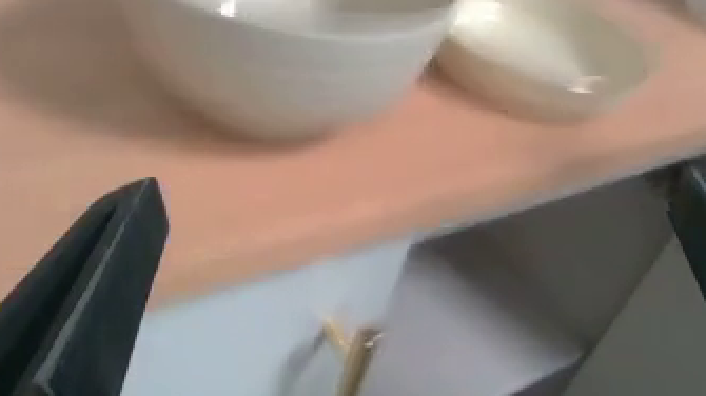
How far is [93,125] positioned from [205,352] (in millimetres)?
114

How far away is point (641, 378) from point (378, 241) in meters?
0.526

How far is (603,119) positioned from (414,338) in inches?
15.12

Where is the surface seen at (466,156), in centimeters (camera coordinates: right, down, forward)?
(5.9, -2.1, 35.6)

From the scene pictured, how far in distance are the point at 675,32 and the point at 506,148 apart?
0.300 metres

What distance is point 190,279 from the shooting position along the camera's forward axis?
0.256m

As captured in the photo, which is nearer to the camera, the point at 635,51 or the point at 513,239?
the point at 635,51

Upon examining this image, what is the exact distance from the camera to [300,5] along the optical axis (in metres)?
0.381

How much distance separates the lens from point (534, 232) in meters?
0.794

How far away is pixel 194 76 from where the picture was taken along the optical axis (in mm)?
274

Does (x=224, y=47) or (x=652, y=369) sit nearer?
(x=224, y=47)

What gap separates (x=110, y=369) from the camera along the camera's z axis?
103mm

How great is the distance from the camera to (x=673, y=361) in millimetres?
677

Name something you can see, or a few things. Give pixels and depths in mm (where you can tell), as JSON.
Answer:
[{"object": "shallow cream dish", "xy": [544, 41], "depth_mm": 477}, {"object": "deep cream bowl", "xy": [279, 11]}]

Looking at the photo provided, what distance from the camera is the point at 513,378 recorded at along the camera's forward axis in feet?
2.399

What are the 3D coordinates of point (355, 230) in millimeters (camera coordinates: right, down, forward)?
(2, 14, 298)

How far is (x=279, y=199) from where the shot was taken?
29.5cm
